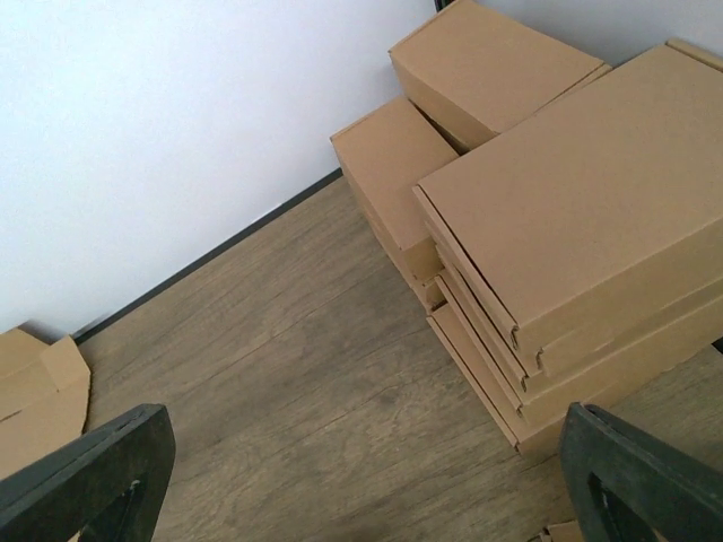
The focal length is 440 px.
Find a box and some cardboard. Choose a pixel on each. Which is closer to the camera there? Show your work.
Box: at (568, 242), depth: about 25.0 cm
Cardboard: at (43, 378), depth: about 59.4 cm
Comparison: 25.0 < 59.4
Closer: box
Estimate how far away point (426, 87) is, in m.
0.390
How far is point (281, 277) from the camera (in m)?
0.543
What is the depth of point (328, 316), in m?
0.488
